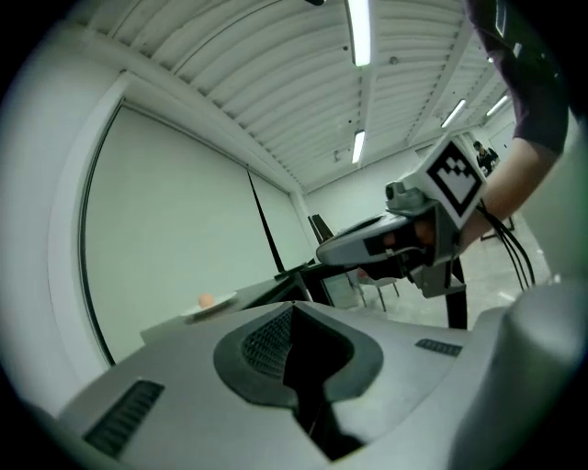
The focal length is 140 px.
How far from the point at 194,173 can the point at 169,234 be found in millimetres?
673

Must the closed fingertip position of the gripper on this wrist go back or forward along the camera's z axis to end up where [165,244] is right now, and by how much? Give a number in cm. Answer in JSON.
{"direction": "forward", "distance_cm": 54.3}

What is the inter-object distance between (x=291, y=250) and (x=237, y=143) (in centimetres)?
186.9

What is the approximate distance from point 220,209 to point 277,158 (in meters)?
2.01

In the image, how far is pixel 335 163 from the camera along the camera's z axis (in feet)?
12.12

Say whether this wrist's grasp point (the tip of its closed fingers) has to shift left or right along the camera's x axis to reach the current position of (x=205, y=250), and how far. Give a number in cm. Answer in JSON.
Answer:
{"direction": "left", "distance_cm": 65.8}

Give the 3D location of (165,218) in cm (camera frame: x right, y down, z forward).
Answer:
(-81.8, -9.3, 70.2)

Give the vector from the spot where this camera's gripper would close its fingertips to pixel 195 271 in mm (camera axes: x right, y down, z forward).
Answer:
(-648, 200, 667)

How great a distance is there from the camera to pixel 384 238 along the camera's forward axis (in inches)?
5.16

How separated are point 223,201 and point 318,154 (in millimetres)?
2661

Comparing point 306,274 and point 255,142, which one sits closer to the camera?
point 306,274

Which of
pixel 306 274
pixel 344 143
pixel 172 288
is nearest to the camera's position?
pixel 306 274

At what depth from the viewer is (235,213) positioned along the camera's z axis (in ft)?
4.75

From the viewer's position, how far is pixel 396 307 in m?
1.39

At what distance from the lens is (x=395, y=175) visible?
12.183 feet

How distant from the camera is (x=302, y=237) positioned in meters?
3.42

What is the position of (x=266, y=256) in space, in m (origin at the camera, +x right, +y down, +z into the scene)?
(-0.328, 0.295, 1.670)

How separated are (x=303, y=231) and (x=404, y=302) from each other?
107.13 inches

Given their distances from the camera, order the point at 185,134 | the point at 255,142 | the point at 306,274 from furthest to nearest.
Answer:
the point at 255,142 → the point at 185,134 → the point at 306,274

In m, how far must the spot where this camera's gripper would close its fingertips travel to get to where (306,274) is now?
0.28

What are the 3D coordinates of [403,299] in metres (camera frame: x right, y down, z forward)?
(1.474, 0.902, 1.463)

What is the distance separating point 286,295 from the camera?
0.34 meters

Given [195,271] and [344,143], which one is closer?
[195,271]

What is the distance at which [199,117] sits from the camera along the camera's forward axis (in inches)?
39.43

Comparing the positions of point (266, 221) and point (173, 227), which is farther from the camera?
point (266, 221)

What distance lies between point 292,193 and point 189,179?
9.924 feet

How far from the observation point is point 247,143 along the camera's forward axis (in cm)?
181.9
